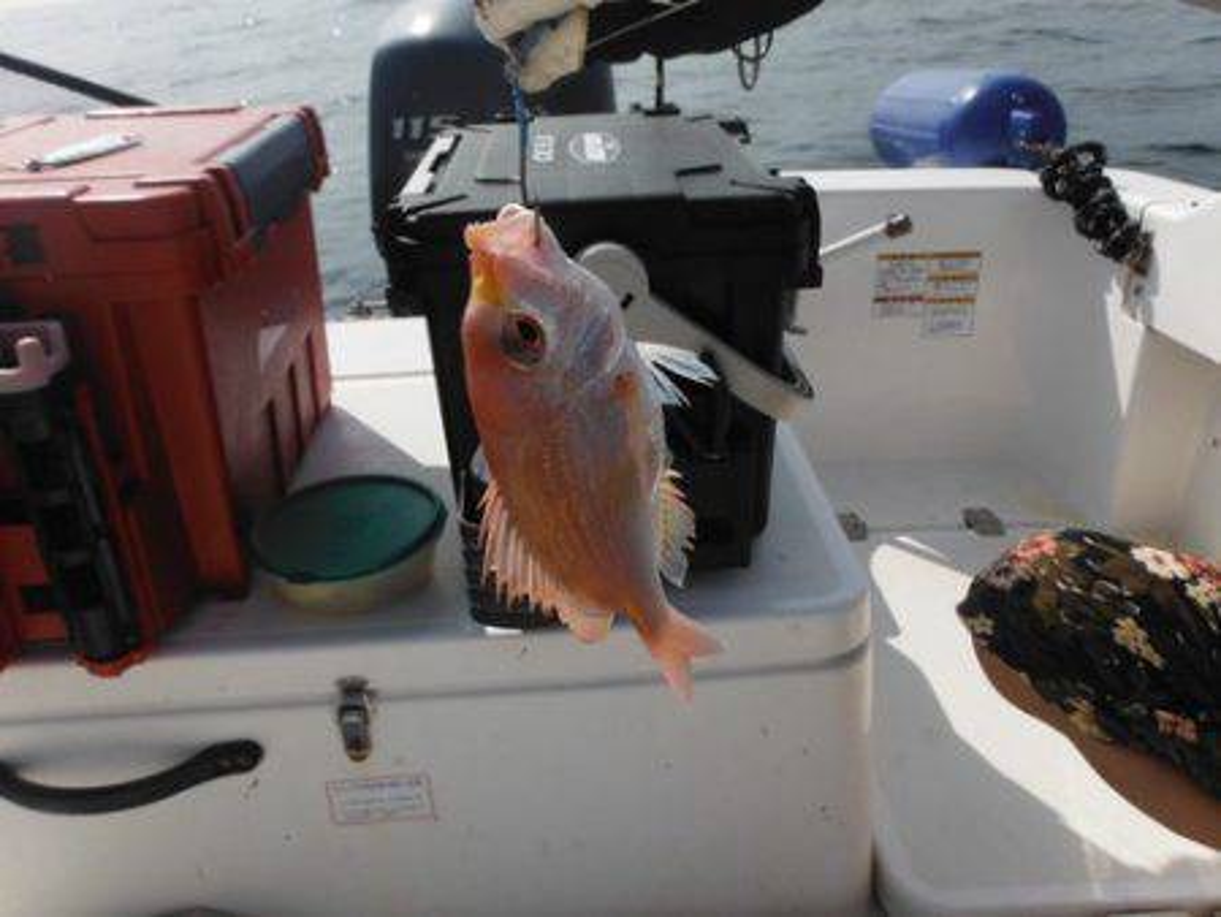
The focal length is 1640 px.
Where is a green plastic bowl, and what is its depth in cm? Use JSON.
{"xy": [351, 541], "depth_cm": 132.3}
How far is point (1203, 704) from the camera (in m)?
1.273
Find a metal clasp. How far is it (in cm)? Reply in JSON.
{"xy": [356, 717], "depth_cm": 126.1}
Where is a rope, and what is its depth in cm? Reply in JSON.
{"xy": [1094, 202], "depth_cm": 211.9}
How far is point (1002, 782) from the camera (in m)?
1.675
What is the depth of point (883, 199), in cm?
225.2
